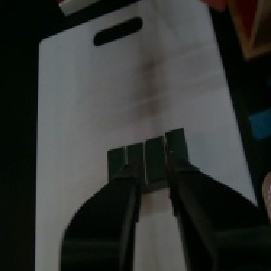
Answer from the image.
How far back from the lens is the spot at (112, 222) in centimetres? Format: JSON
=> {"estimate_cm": 7.8}
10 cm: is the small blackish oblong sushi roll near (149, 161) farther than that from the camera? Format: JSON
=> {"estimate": true}
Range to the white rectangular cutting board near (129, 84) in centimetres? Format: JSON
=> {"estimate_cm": 33.1}
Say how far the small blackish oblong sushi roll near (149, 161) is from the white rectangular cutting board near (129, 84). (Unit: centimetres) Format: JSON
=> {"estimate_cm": 11.3}
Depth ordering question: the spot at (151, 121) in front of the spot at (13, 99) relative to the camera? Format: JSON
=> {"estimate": true}
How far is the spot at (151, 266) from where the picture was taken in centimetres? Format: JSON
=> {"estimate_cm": 25.5}
